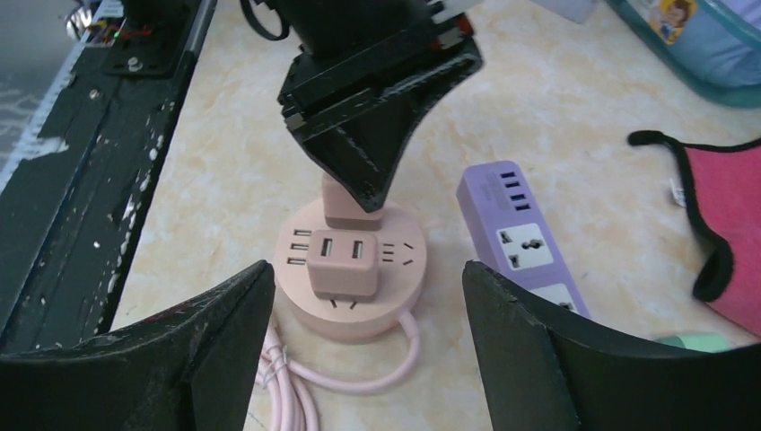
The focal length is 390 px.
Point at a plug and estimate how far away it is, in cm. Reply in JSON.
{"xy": [342, 255], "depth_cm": 22.3}
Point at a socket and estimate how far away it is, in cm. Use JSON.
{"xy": [511, 235], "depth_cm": 28.9}
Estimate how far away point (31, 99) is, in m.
0.379
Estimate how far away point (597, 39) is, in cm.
45.4
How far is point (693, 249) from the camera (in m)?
0.320
